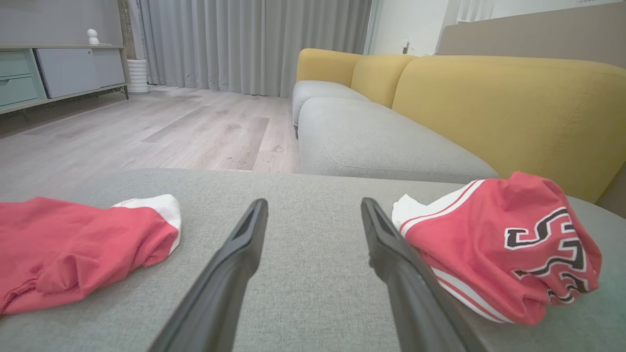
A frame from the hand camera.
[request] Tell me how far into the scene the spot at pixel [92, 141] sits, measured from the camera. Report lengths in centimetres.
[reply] ~137.9 centimetres
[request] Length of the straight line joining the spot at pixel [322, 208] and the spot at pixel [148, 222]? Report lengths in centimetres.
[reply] ~20.5 centimetres
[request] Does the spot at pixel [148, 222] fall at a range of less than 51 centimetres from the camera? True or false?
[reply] true
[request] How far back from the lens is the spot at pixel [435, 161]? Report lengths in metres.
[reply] ~0.678 metres
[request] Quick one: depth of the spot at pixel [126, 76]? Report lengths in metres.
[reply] ~2.332 metres
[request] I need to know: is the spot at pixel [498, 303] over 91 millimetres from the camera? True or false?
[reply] true
